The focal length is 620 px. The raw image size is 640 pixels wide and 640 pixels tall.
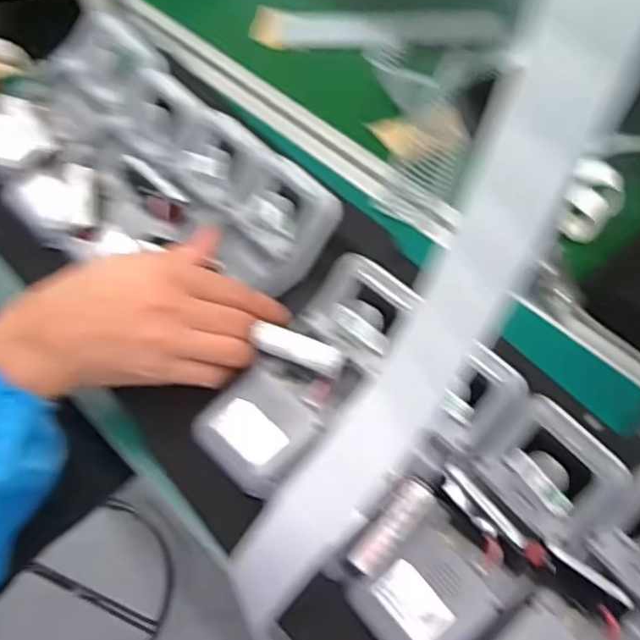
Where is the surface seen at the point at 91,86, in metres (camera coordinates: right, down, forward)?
(-0.197, -0.203, 0.595)

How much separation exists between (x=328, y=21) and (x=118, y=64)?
257 millimetres

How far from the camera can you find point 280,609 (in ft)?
1.156

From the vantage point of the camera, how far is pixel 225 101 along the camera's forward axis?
2.132 ft

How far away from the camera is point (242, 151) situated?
1.711 ft

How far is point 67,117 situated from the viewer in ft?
1.905

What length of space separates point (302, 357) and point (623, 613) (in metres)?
0.250

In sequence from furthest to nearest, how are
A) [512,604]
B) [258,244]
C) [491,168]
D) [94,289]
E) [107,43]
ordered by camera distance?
[107,43] > [258,244] > [94,289] > [512,604] > [491,168]

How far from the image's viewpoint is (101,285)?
0.400 m

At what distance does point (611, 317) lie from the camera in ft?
1.585

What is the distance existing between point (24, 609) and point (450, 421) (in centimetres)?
100.8

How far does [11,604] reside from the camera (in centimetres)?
108.7

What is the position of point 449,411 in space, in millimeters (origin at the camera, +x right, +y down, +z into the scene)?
(84, 59, 389)

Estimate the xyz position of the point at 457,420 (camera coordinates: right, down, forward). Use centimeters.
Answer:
(8.9, 6.5, 38.6)

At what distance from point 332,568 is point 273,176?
304 millimetres

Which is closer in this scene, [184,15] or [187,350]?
[187,350]

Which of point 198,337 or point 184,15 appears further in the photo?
point 184,15

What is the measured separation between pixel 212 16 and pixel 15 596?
3.365 feet

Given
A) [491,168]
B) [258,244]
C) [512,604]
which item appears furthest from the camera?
[258,244]

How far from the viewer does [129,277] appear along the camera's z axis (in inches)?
15.64

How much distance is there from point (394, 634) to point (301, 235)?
28.9 cm

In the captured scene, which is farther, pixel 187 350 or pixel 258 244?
pixel 258 244

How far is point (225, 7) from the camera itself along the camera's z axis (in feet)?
3.596
